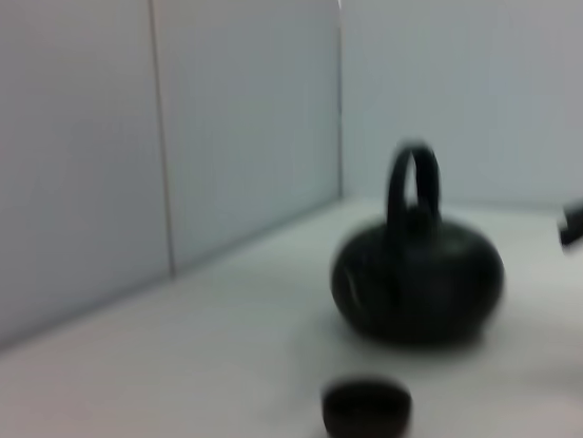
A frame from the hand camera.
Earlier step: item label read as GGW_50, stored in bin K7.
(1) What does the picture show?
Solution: A blurry view of a black teapot with a tall looped handle and a small dark cup on a white surface.
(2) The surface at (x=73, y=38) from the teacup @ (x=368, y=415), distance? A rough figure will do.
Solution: Roughly 39 cm.
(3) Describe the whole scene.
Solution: A round black teapot with an upright handle sits on a white surface, with a small dark cup in front of it. Plain pale panels stand behind and to the left. Part of a dark object shows at the right edge, and the image is blurry.
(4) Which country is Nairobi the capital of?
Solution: Kenya
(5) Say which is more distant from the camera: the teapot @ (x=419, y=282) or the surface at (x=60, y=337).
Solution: The surface at (x=60, y=337).
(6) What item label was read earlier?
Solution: The item label was GGW_50.
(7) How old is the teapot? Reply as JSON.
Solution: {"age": null, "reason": "The photo can't show how old the teapot is."}
